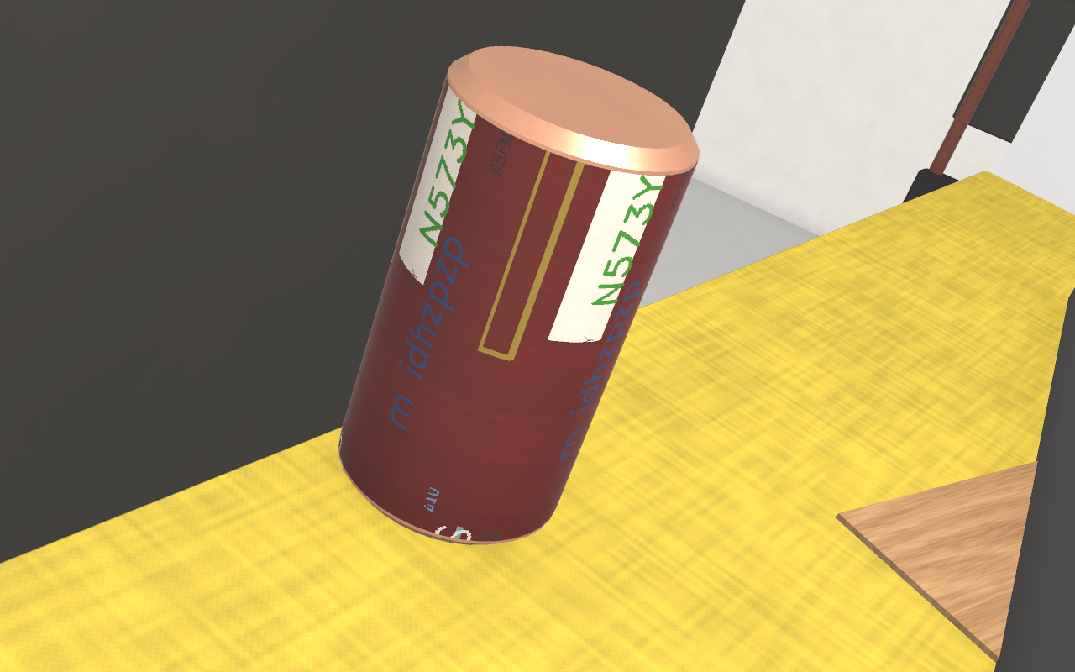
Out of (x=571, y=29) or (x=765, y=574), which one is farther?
(x=571, y=29)

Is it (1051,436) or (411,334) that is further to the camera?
(1051,436)

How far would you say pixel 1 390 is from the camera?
0.572m

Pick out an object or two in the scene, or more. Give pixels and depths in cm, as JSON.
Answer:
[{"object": "can", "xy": [511, 291], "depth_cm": 30.3}]

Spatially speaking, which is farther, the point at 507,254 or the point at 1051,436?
the point at 1051,436

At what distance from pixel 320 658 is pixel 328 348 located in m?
0.482

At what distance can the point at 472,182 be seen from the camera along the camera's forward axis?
29.7 centimetres

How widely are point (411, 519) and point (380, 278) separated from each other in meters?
0.443

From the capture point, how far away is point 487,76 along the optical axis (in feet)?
0.991

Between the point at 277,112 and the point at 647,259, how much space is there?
0.353 metres

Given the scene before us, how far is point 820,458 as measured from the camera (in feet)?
1.478

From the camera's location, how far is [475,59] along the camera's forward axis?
0.310 metres

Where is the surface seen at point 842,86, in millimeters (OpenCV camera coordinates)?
(777, -636, 3212)

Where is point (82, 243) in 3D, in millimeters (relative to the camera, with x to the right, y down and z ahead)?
(-203, -41, 564)

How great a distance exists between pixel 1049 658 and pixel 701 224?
288.4 centimetres

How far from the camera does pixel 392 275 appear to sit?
1.075 feet

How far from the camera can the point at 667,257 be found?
291.5cm

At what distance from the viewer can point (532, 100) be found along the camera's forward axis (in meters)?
0.297
